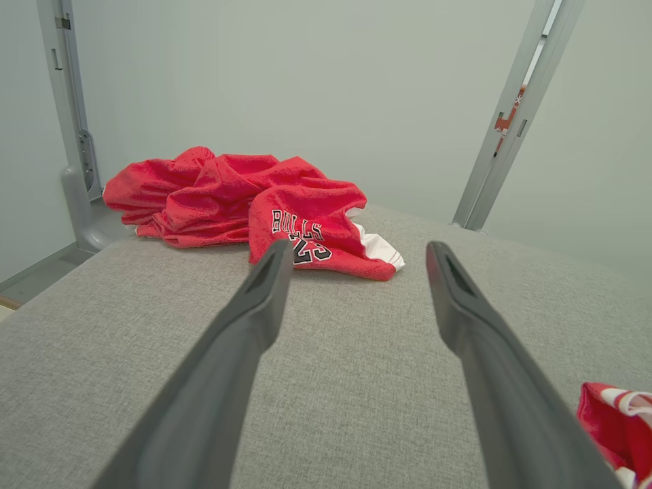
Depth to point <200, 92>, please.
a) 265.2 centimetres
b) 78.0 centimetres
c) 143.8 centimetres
b) 78.0 centimetres

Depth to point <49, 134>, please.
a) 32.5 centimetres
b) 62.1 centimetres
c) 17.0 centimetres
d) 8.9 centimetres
b) 62.1 centimetres

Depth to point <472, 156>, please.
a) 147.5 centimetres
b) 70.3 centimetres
b) 70.3 centimetres

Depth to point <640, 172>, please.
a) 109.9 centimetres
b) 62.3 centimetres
b) 62.3 centimetres

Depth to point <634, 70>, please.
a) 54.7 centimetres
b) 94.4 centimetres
a) 54.7 centimetres

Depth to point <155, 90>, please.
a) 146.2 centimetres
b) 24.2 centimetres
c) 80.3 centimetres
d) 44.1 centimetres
c) 80.3 centimetres

